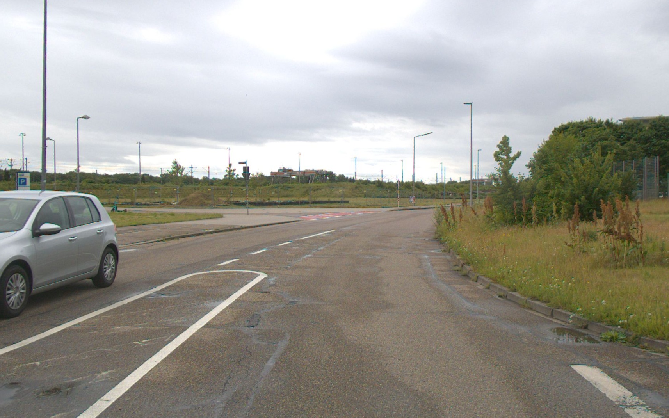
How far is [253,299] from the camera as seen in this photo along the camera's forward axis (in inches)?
351

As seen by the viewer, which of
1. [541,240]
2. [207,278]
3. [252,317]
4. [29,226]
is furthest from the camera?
[541,240]

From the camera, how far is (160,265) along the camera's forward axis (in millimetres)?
12625

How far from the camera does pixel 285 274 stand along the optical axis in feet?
38.1

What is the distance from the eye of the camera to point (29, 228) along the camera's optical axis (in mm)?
8384

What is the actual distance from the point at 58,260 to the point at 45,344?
2720 mm

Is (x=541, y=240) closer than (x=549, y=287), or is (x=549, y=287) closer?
(x=549, y=287)

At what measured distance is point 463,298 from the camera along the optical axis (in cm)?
916

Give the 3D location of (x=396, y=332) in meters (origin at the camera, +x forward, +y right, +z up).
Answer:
(6.79, 0.67, -1.27)

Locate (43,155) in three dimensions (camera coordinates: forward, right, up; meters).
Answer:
(21.94, -10.02, 1.78)

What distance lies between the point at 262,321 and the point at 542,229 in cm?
1285

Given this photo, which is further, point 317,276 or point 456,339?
point 317,276

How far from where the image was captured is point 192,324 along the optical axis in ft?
23.1

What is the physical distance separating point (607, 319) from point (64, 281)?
23.3ft

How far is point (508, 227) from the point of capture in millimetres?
20247

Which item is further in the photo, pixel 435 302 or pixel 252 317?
pixel 435 302

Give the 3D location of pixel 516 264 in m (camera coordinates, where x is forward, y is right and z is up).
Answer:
(11.37, 3.29, -0.96)

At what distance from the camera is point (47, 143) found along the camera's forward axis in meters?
22.2

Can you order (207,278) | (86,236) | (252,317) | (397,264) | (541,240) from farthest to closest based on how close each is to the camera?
(541,240) > (397,264) > (207,278) > (86,236) > (252,317)

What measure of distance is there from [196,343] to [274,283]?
4.09 metres

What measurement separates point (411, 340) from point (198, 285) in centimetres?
467

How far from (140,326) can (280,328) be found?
1.52 meters

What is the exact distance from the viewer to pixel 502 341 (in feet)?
21.3
